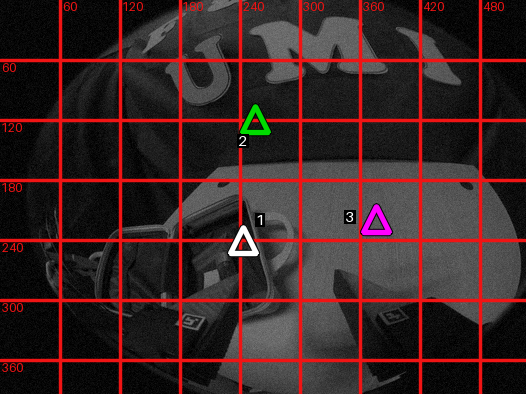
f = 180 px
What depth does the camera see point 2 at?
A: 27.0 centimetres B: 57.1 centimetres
B
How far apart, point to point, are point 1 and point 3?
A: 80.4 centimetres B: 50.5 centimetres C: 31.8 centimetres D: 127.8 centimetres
C
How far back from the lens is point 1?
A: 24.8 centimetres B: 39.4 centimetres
B
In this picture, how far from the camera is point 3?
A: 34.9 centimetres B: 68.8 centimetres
A
